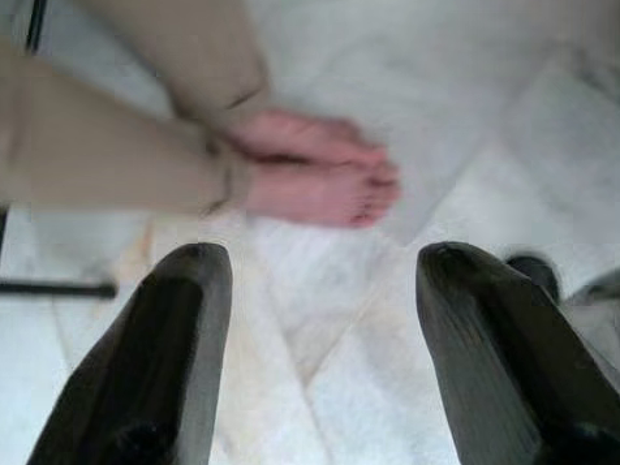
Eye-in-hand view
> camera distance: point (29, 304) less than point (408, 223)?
no
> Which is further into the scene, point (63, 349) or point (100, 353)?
point (63, 349)
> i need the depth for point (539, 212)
635 mm or so.
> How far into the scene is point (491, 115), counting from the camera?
658 mm, roughly.
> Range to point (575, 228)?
626 mm.
